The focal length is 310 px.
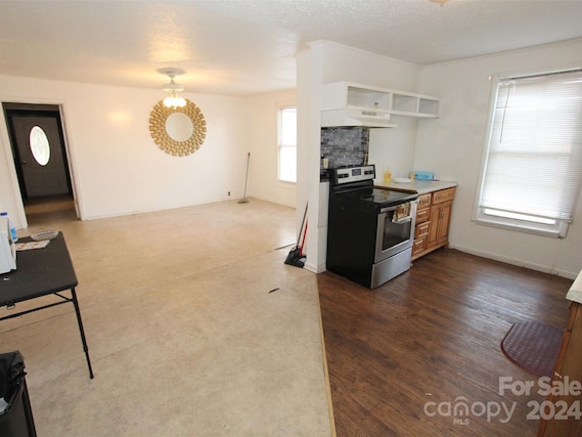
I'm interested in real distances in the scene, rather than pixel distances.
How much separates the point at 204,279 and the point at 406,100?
10.5ft

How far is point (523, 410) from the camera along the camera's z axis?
1.82 meters

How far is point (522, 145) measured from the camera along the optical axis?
3.59 metres

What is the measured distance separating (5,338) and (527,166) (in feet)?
17.1

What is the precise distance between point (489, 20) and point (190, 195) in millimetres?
5772

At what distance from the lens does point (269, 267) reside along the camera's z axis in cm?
362

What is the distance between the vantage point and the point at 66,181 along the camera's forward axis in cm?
789

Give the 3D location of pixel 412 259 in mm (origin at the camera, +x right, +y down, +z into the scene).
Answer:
(1425, 482, 3722)

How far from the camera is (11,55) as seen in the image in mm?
3346

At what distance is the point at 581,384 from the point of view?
1.33 m

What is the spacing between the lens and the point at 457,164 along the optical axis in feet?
13.4

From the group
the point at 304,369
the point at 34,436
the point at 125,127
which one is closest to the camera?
the point at 34,436

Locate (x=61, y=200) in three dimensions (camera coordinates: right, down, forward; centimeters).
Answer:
(-559, -45, 731)

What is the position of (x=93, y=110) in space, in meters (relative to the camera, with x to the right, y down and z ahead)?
(-3.42, -1.87, 5.21)

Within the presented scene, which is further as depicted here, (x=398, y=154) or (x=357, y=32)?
(x=398, y=154)

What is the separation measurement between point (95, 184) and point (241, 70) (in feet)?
11.2

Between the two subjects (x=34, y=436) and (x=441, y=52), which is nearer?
(x=34, y=436)

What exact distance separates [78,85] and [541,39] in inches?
246

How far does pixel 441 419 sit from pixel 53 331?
2.80m

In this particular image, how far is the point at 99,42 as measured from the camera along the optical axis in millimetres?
2891

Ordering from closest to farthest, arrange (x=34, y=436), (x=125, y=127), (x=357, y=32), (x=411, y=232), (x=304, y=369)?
1. (x=34, y=436)
2. (x=304, y=369)
3. (x=357, y=32)
4. (x=411, y=232)
5. (x=125, y=127)

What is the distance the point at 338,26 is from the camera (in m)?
2.58

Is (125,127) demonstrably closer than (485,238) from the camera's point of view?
No
